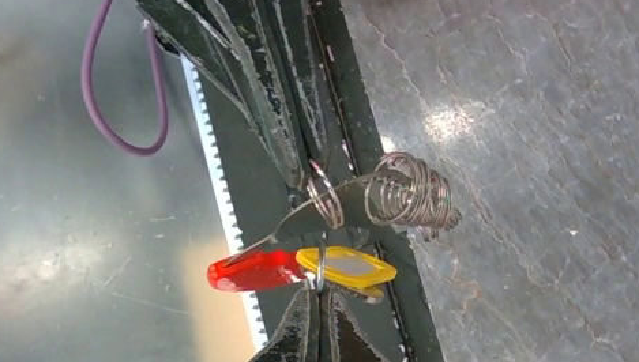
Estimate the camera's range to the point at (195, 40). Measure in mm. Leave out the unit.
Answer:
178
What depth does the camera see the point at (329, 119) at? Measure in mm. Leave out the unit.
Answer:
516
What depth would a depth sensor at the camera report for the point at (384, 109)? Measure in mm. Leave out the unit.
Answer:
505
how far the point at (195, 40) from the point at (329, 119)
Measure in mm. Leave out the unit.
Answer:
340
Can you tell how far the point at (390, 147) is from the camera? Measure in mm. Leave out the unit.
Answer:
500
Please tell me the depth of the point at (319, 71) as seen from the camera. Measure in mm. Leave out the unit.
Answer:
525
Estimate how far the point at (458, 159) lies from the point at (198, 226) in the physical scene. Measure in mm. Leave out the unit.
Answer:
238
